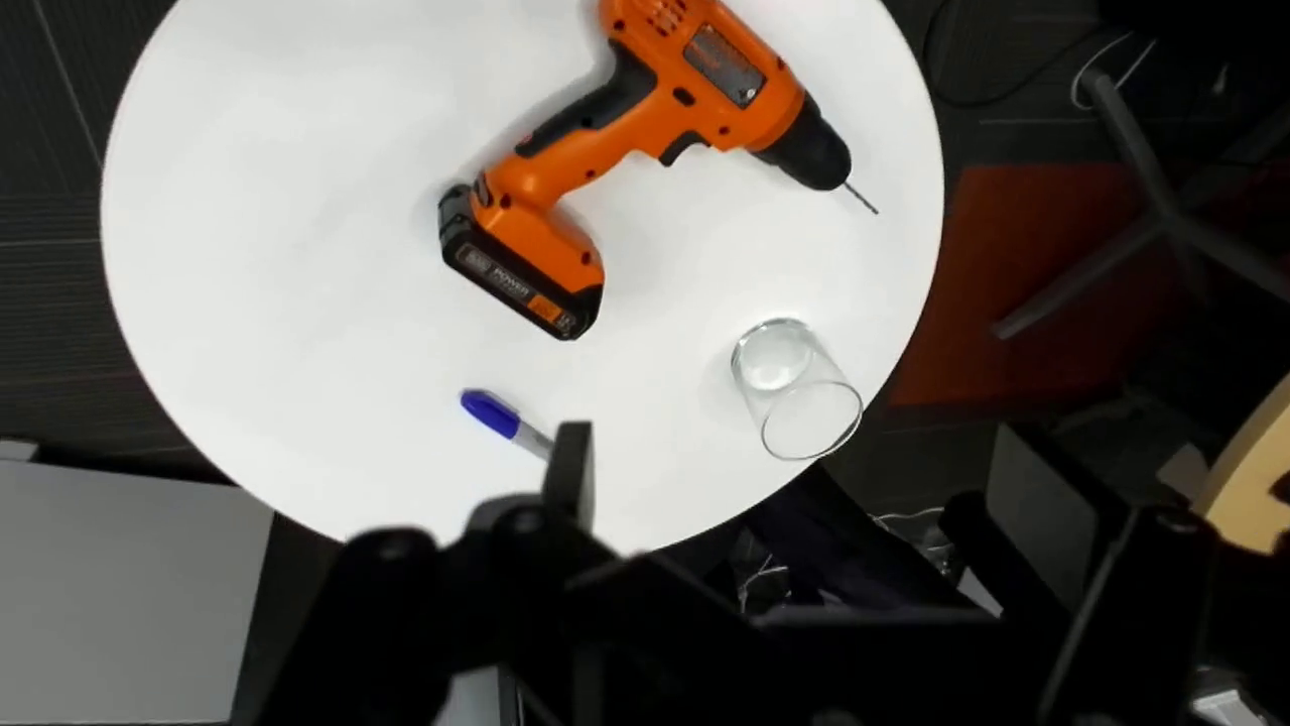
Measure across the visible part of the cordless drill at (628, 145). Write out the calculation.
Real size ≈ 22.9 cm
Opposite edges: (443, 253), (780, 58)
Size in pixels = √((780 - 443)² + (253 - 58)²) = 389 px
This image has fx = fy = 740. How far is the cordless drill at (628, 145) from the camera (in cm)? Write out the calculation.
Depth = focal length · real size / size in pixels = 740 · 22.9 / 389 = 43.6 cm
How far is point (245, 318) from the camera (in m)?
0.513
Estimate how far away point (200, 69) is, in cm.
41.5
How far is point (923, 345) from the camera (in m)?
1.604
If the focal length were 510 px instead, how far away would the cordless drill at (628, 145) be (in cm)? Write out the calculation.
Depth = focal length · real size / size in pixels = 510 · 22.9 / 389 = 30.0 cm
